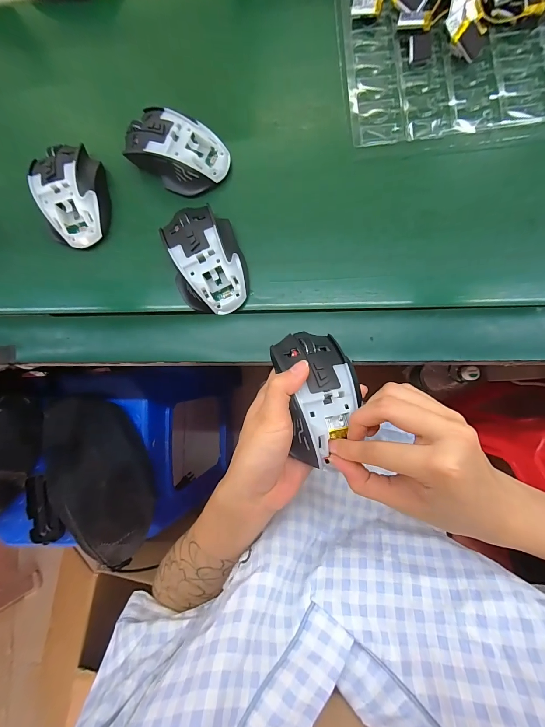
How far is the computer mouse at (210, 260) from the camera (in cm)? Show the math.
Opposite edges: (189, 208), (225, 315)
Real size ≈ 11.4 cm
Size in the image = sqrt((225 - 189)^2 + (315 - 208)^2) = 113 px
Focal length ≈ 300 px
Depth = focal length * real size / size in the image = 300 * 11.4 / 113 = 30.3 cm
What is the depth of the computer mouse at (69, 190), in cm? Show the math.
Opposite edges: (72, 145), (72, 248)
Real size ≈ 11.1 cm
Size in the image = 248 - 145 = 103 px
Depth = focal length * real size / size in the image = 300 * 11.1 / 103 = 32.3 cm
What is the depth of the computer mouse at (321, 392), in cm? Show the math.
Opposite edges: (295, 333), (322, 468)
Real size ≈ 11.2 cm
Size in the image = sqrt((322 - 295)^2 + (468 - 333)^2) = 138 px
Depth = focal length * real size / size in the image = 300 * 11.2 / 138 = 24.3 cm
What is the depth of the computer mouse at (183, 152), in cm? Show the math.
Opposite edges: (136, 120), (220, 183)
Real size ≈ 11.1 cm
Size in the image = sqrt((220 - 136)^2 + (183 - 120)^2) = 105 px
Depth = focal length * real size / size in the image = 300 * 11.1 / 105 = 31.7 cm
